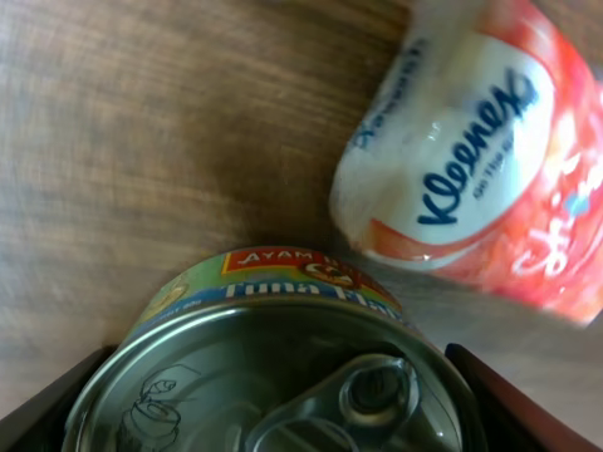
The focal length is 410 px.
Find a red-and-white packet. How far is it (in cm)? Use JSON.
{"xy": [509, 188], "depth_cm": 7.5}
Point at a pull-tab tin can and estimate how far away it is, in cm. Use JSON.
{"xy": [271, 362], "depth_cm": 6.9}
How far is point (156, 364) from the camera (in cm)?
6.7
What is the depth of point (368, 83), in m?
0.095
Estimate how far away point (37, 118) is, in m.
0.078
